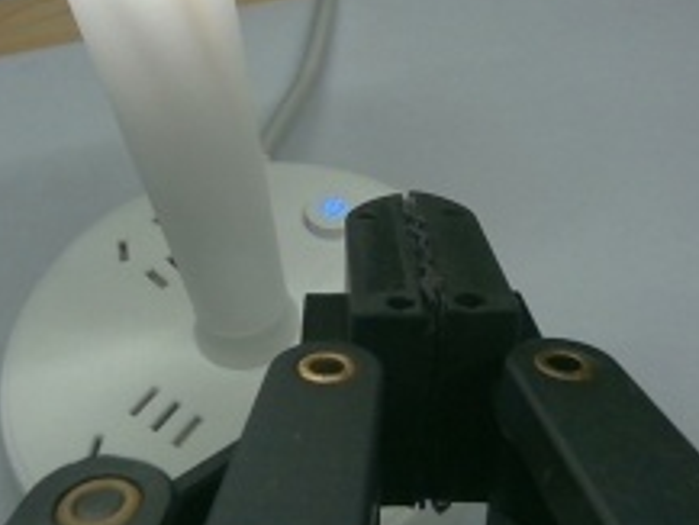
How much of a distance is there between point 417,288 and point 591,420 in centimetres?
2.5

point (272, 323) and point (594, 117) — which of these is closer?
point (272, 323)

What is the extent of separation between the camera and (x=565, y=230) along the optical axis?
217 millimetres

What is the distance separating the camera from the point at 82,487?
0.196 ft

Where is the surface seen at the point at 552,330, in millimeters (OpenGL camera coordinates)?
(56, -19, -195)

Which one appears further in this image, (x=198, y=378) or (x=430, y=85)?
(x=430, y=85)

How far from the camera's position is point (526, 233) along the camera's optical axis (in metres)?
0.217

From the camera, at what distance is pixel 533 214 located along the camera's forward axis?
0.730 feet

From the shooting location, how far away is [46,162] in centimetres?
25.0

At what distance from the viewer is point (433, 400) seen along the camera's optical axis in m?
0.079

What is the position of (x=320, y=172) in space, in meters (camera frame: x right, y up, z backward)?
(-0.008, 0.025, -0.196)

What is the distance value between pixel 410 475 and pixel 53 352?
10.9cm

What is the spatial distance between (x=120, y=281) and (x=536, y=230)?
12.4cm

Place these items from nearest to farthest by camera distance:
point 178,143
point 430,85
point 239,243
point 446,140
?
point 178,143 → point 239,243 → point 446,140 → point 430,85

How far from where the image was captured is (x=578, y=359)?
73 mm

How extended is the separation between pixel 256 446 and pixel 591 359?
0.036m

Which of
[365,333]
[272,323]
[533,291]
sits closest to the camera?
[365,333]

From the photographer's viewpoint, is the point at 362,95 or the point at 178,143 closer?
the point at 178,143

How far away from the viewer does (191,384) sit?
0.507 ft

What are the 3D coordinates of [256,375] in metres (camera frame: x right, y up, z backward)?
(-0.021, -0.025, -0.156)

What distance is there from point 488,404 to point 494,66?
0.717 ft

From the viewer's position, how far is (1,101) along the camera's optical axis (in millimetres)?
277
